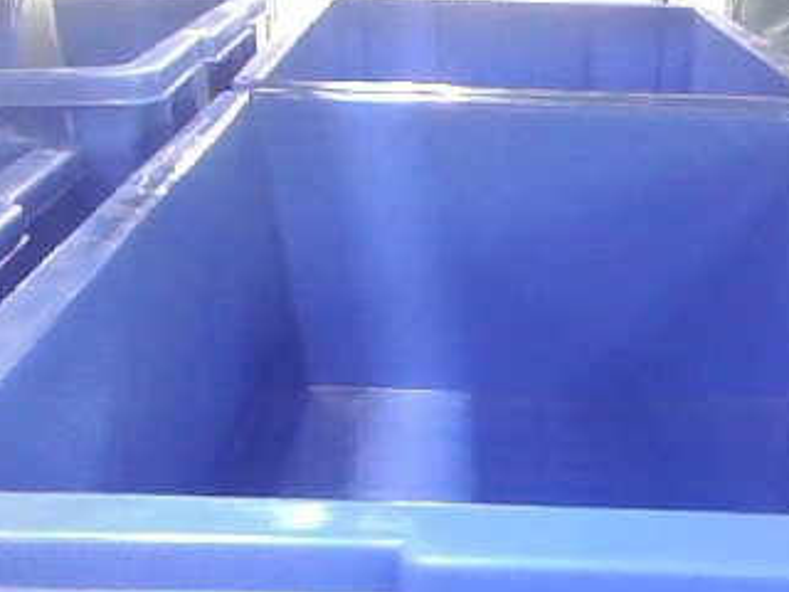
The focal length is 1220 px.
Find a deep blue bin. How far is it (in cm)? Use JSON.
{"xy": [378, 43], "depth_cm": 105.5}
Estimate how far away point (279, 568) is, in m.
0.233
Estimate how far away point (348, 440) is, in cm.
62.7
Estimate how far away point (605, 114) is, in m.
0.634
